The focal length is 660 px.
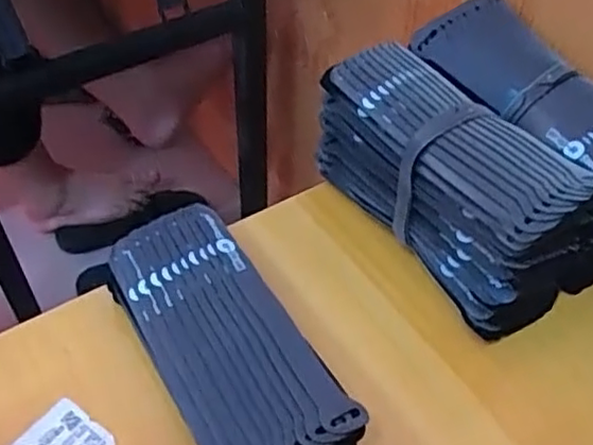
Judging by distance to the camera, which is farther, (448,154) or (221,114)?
(221,114)

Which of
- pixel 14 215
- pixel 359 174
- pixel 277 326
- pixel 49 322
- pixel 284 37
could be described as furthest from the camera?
pixel 14 215

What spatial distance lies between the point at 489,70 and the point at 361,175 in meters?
0.138

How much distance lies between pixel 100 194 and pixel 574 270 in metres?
0.906

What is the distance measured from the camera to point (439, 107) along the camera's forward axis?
454mm

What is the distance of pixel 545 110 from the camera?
1.572ft

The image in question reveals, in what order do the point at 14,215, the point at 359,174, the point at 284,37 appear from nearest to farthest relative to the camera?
the point at 359,174, the point at 284,37, the point at 14,215

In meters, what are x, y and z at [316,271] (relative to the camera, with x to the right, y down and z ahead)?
(0.016, 0.039, 0.529)

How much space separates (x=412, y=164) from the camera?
0.448 m

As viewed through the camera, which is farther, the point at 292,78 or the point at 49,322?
the point at 292,78

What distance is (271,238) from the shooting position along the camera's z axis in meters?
0.535

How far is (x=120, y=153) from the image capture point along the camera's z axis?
148.5 centimetres

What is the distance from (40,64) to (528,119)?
460 mm

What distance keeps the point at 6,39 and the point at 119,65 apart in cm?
11.6

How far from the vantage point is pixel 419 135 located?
0.442 metres

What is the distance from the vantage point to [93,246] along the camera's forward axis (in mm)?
1232

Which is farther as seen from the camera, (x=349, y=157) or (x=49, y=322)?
(x=349, y=157)

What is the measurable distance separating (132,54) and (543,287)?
0.478 metres

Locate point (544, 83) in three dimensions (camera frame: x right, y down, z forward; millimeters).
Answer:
(180, -101, 478)

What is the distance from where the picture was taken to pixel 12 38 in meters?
0.624

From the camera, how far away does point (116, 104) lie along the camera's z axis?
2.973ft

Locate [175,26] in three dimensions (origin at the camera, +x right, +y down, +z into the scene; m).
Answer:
(-0.132, -0.214, 0.724)

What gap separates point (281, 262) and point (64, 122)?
1039 millimetres
